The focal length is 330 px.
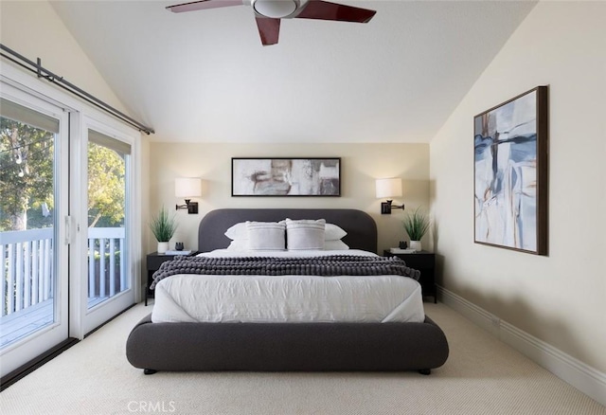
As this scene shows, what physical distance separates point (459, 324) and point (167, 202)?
379cm

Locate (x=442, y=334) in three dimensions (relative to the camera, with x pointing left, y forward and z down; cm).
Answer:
(-95, 226, 86)

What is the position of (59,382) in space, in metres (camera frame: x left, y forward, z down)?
(1.61, 2.20, 1.15)

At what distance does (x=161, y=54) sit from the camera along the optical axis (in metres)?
3.05

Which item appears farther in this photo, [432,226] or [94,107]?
[432,226]

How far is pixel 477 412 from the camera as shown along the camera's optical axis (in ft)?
6.22

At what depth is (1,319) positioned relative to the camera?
229 centimetres

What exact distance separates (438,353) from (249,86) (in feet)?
9.76

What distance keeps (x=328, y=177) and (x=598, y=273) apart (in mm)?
2980

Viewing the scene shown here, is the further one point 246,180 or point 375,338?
point 246,180

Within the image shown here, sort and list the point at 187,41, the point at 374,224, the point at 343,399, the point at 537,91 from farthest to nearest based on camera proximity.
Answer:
1. the point at 374,224
2. the point at 187,41
3. the point at 537,91
4. the point at 343,399

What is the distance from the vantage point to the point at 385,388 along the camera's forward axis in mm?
2123

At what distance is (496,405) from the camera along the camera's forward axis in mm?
1953

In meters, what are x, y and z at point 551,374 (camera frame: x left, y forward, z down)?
(-1.73, 2.32, 1.16)

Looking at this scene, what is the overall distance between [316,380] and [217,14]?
112 inches

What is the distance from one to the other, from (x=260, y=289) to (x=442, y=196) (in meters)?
2.86

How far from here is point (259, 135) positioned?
14.4 feet

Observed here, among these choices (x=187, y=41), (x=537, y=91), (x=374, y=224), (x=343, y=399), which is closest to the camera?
(x=343, y=399)

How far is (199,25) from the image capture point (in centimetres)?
276

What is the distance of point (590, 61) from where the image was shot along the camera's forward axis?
209cm

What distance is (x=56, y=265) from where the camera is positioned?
2.76 metres

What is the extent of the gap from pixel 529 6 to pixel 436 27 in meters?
0.67

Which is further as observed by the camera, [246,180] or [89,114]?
[246,180]
